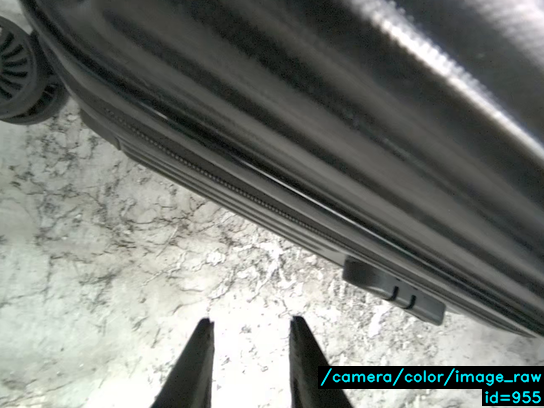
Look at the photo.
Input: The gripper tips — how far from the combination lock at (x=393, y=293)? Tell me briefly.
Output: 116 mm in a straight line.
